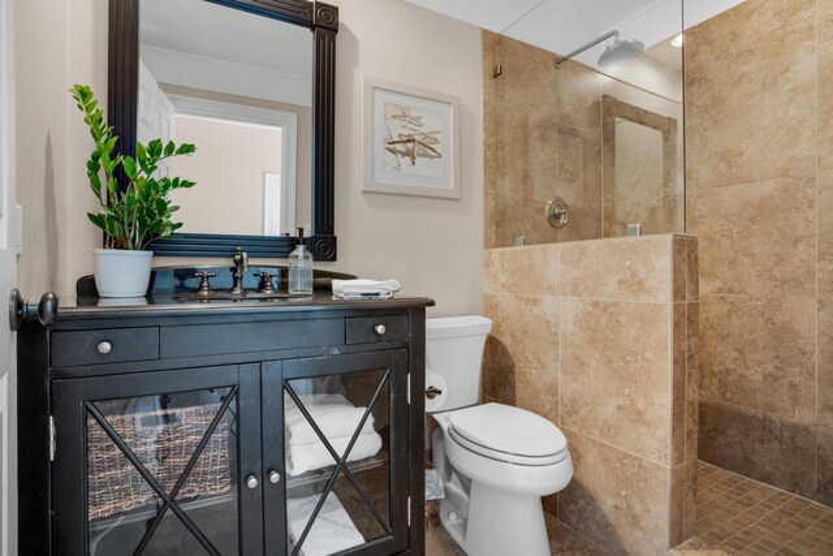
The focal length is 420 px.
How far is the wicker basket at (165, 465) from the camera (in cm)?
96.2
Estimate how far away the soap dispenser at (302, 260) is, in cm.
156.2
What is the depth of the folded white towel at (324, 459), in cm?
113.7
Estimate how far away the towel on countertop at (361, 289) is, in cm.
129.5
